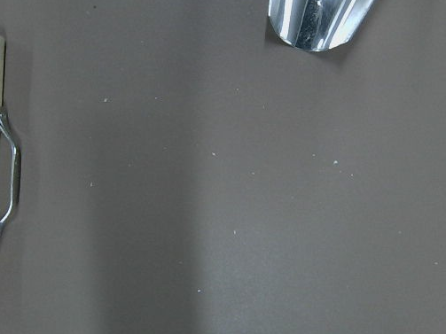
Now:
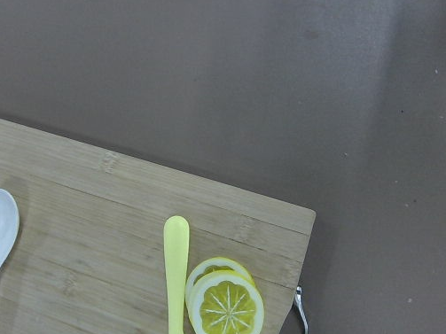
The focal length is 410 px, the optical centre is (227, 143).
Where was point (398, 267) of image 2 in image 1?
[91, 73]
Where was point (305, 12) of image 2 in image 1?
out of view
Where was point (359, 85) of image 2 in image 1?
out of view
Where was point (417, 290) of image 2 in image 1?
[111, 89]
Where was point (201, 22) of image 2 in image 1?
out of view
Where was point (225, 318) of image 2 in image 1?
out of view
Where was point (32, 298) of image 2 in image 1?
out of view
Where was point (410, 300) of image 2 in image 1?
[106, 100]
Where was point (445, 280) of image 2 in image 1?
[133, 74]
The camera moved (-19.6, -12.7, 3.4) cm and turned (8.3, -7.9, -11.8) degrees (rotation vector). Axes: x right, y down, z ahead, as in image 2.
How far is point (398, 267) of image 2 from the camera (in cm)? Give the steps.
In image 1: (91, 73)
Lens distortion: small
Corrected for the turn = (91, 73) rotated by (-8.3, 7.9, 11.8) degrees = (163, 115)
Shift in x = 163 - 398 = -235 px
Pixels from centre = 163 - 227 = -64 px
Depth = (focal length * move right - pixels from centre * move ahead) / shift = (410 * (-19.6) - (-64) * 3.4) / (-235) = (-8036 - (-217.6)) / (-235) = -7818.4 / (-235) = 33.3 cm
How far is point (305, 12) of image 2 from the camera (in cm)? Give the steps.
In image 1: out of view, so can't triangulate
Estimated depth: about 37.3 cm
